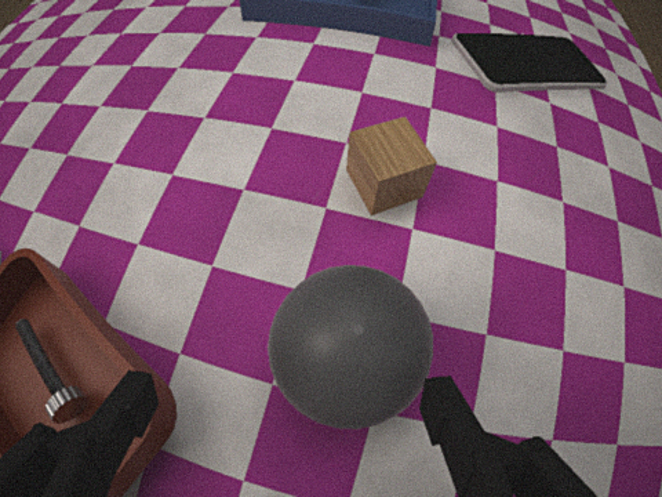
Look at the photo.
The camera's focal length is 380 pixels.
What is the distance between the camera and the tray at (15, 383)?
Estimated at 16.2 cm.
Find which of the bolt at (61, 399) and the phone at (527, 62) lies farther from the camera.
I think the phone.
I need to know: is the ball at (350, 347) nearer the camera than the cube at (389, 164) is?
Yes
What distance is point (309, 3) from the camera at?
It's roughly 27.2 cm from the lens.
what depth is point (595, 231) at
21.6 cm, roughly.
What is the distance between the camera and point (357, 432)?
It's 16.7 cm away.
